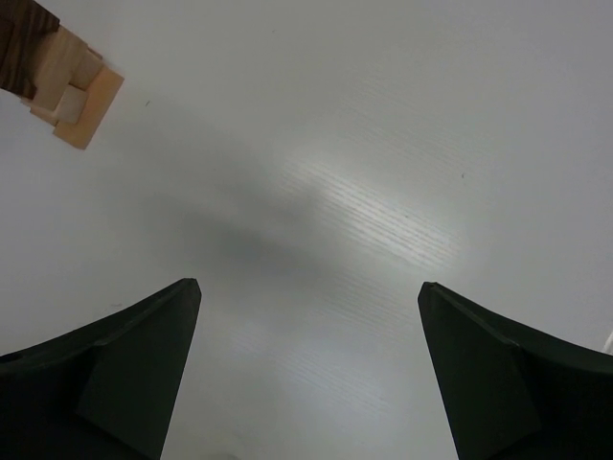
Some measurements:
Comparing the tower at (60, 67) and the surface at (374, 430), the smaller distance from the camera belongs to the tower at (60, 67).
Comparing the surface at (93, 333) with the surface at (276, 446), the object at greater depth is the surface at (276, 446).
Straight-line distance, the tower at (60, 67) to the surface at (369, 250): 28.5 centimeters.
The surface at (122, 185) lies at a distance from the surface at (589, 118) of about 43.0 centimeters.
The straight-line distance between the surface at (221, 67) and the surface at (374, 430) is 37.0 centimeters.
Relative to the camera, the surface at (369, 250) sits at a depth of 34.9 centimeters.
